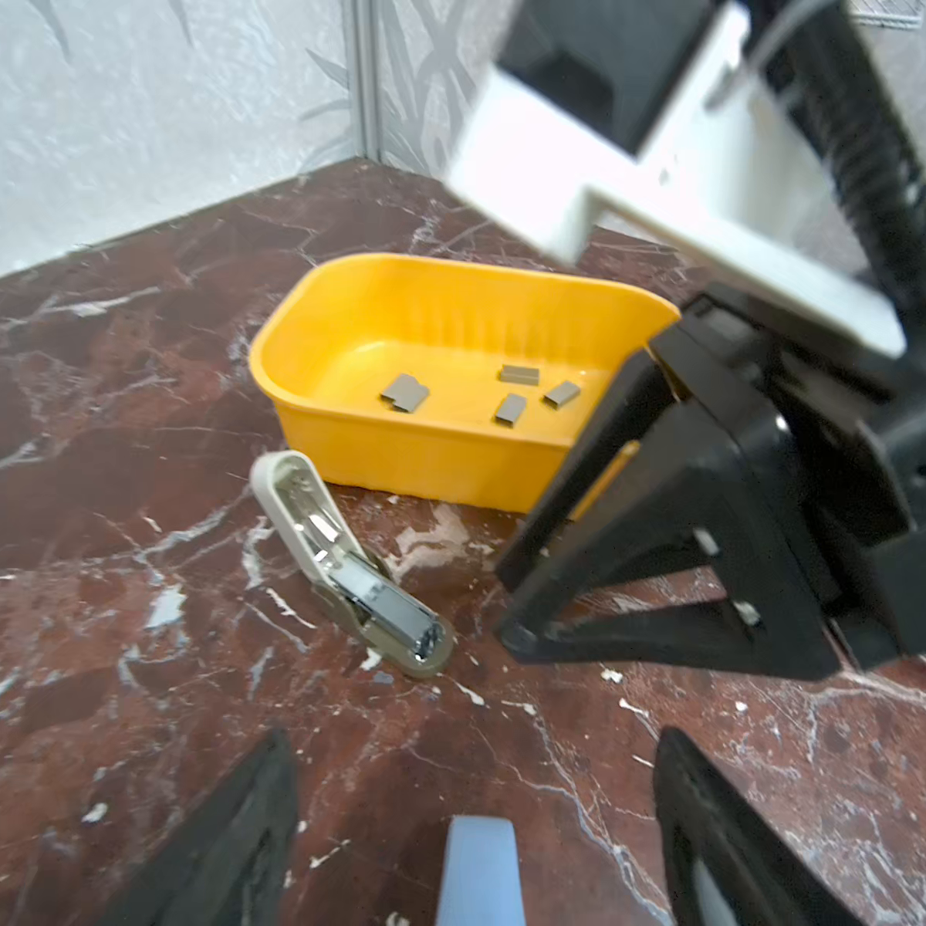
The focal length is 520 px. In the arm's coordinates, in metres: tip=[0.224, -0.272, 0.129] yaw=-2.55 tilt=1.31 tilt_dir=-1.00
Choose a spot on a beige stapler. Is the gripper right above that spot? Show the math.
Beige stapler: pixel (353, 569)
Where the gripper would land: (455, 883)
Gap right in the image ≈ -0.046 m
Gap up in the image ≈ 0.108 m
Image right, in the arm's axes = (cos(yaw), sin(yaw)) = (cos(-2.55), sin(-2.55)) = (-0.830, -0.558)
Image up, in the arm's axes = (-sin(yaw), cos(yaw)) = (0.558, -0.830)
Move = gap right · image right + gap up · image up = -0.046 · (-0.830, -0.558) + 0.108 · (0.558, -0.830) = (0.098, -0.064) m
Target = tip + move = (0.224, -0.272) + (0.098, -0.064) = (0.322, -0.336) m
Distance to move = √(0.098² + (-0.064)²) = 0.117 m
Lined up (within 0.02 m)? 0.117 ≥ 0.02, so no
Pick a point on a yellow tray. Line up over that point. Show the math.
Yellow tray: pixel (346, 295)
Where the gripper would land: (455, 883)
Gap right in the image ≈ -0.078 m
Gap up in the image ≈ 0.300 m
Image right, in the arm's axes = (cos(yaw), sin(yaw)) = (cos(-2.55), sin(-2.55)) = (-0.830, -0.558)
Image up, in the arm's axes = (-sin(yaw), cos(yaw)) = (0.558, -0.830)
Move = gap right · image right + gap up · image up = -0.078 · (-0.830, -0.558) + 0.300 · (0.558, -0.830) = (0.232, -0.205) m
Target = tip + move = (0.224, -0.272) + (0.232, -0.205) = (0.456, -0.477) m
Distance to move = √(0.232² + (-0.205)²) = 0.310 m
Lined up before moving (within 0.02 m)? 0.310 ≥ 0.02, so no
